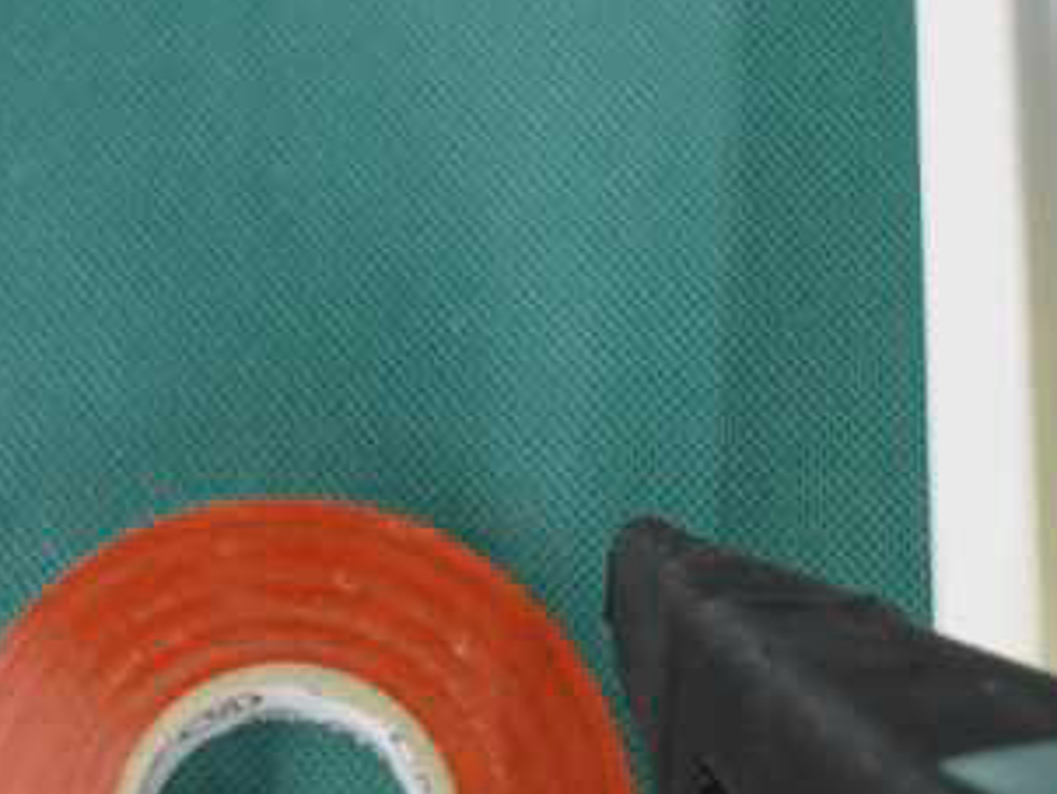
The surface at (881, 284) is 0 millimetres above the table.
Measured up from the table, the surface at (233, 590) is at 17 millimetres.
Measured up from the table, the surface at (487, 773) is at 17 millimetres.
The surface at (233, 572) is 18 millimetres above the table.
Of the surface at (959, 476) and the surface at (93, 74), the surface at (93, 74) is lower.
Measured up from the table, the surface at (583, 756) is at 18 millimetres.
